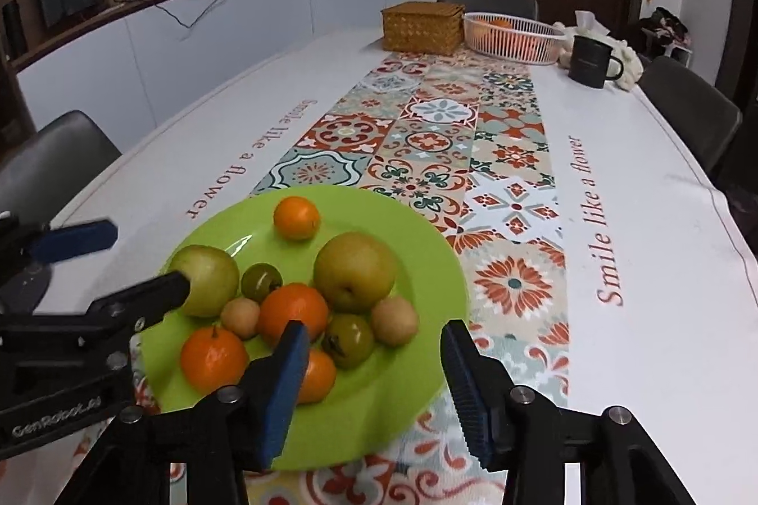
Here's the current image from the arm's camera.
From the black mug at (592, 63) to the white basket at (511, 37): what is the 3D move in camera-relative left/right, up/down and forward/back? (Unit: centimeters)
left: 14.8, up: 7.0, forward: 7.2
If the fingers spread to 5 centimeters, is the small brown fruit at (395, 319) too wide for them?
no
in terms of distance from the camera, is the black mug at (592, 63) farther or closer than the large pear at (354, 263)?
farther
